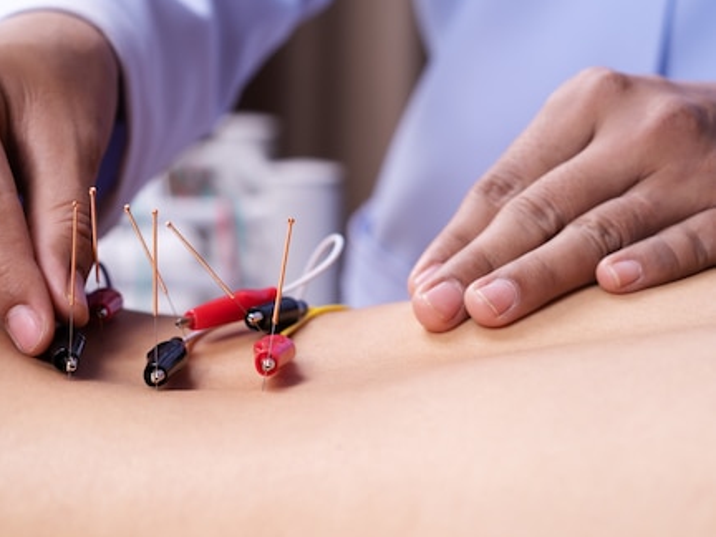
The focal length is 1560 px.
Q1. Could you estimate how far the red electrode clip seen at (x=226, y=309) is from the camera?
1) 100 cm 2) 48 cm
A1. 2

